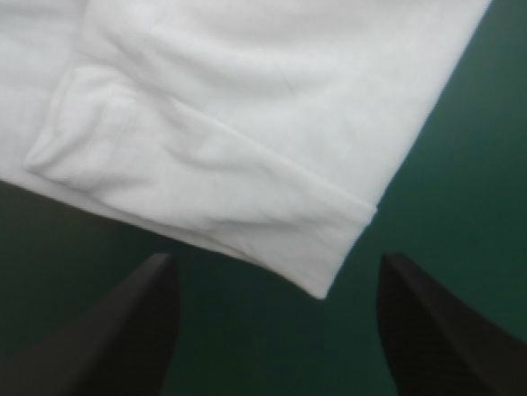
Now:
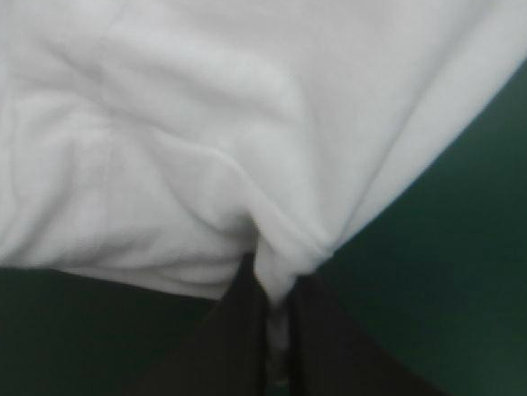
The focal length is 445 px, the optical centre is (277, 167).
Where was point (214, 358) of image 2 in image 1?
on the gripper
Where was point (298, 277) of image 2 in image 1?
on the gripper
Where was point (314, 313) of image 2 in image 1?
on the gripper
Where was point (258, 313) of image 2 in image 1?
on the gripper
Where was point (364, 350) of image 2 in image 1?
on the gripper
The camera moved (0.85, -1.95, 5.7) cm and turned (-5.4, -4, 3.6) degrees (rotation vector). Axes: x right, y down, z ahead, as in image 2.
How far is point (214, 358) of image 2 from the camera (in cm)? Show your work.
Match in image 1: it moves with the camera, so can't triangulate
Depth ≈ 7.1 cm
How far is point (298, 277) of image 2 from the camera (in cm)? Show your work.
Match in image 1: it moves with the camera, so can't triangulate
Depth ≈ 10.1 cm
